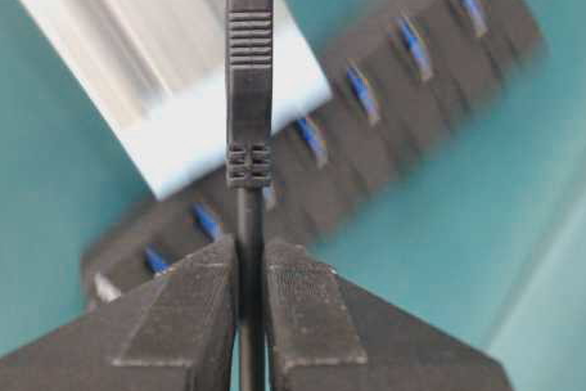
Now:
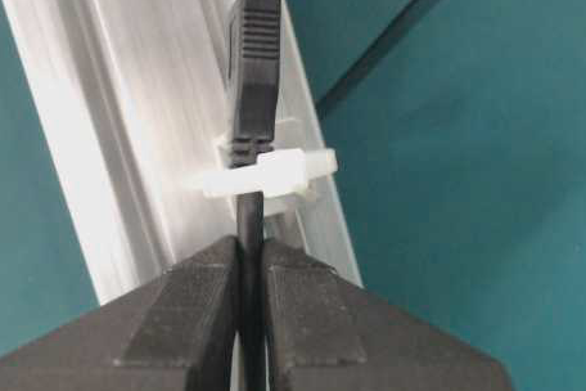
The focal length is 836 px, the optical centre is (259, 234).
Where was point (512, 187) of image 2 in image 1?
out of view
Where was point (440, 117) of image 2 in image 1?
out of view
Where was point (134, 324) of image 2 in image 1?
on the gripper
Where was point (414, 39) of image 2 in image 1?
out of view
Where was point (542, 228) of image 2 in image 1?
out of view
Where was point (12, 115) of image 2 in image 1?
out of view
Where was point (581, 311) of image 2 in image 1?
out of view
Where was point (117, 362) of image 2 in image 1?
on the gripper
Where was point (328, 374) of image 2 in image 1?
on the gripper
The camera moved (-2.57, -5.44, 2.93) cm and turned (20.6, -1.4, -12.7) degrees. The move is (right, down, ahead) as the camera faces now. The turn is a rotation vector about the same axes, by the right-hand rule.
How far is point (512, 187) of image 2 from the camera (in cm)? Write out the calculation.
Same point in image 1: out of view, so can't triangulate
Depth ≈ 22.8 cm
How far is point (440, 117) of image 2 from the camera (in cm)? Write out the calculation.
Same point in image 1: out of view, so can't triangulate
Depth ≈ 22.3 cm
